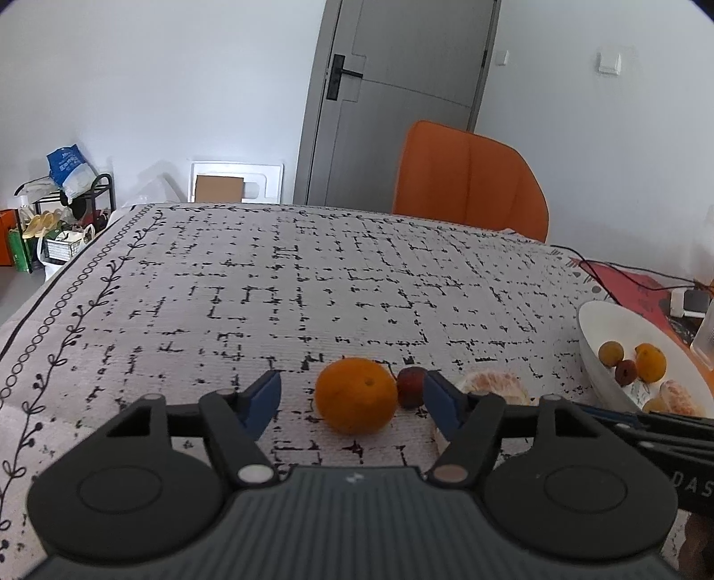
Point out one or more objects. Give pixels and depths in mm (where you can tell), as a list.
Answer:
- plate [594,339]
- dark red fruit [411,386]: 184 mm
- red mat [634,290]: 495 mm
- orange chair [469,179]: 761 mm
- large orange [356,396]: 156 mm

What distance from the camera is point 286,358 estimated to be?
8.05 inches

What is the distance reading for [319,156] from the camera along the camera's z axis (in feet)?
4.966

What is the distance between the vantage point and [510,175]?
76.9cm

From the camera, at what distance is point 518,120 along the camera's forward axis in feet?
3.953

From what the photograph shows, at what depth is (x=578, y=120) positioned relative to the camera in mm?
876

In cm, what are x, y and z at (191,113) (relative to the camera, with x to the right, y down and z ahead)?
(-76.9, -88.1, 126.2)

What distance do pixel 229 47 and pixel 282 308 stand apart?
1542 millimetres

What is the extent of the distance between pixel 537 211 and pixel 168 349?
875 millimetres

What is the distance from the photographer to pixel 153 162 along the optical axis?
134.1 cm

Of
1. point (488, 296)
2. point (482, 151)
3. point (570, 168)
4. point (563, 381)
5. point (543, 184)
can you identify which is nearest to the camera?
point (563, 381)

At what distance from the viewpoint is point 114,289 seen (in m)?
0.227

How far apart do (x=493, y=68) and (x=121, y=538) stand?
1932 mm

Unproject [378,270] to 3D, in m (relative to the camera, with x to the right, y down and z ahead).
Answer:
(0.024, -0.028, 0.322)

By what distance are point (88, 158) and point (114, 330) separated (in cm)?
176.9

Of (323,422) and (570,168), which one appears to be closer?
(323,422)

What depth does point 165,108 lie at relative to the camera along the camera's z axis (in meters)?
1.213
